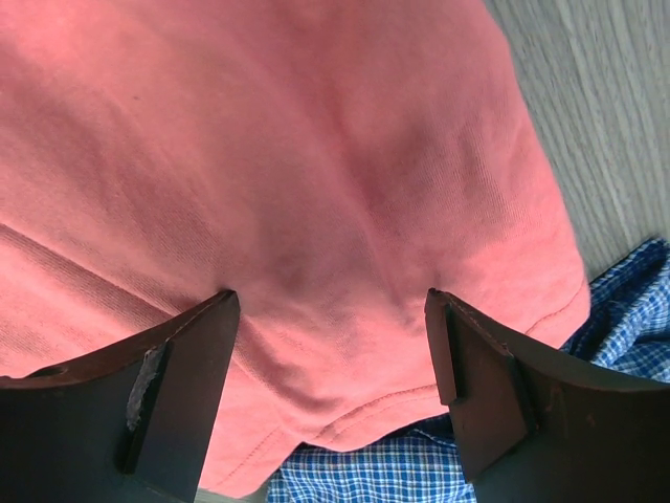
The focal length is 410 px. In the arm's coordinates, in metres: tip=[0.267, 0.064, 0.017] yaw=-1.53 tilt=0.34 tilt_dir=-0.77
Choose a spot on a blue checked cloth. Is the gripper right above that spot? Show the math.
Blue checked cloth: at (412, 465)
Where the gripper would land: (328, 300)
Gap right in the image ≈ 0.039 m
Gap up in the image ≈ -0.105 m
Image right, in the arm's axes = (cos(yaw), sin(yaw)) = (cos(-1.53), sin(-1.53)) = (0.041, -0.999)
Image up, in the arm's axes = (-sin(yaw), cos(yaw)) = (0.999, 0.041)
Move = gap right × image right + gap up × image up = 0.039 × (0.041, -0.999) + (-0.105) × (0.999, 0.041) = (-0.103, -0.043) m
Goal = tip + move = (0.267, 0.064) + (-0.103, -0.043) = (0.164, 0.021) m
Distance to move = √((-0.103)² + (-0.043)²) = 0.112 m
Lined up (within 0.02 m)? 0.112 ≥ 0.02, so no
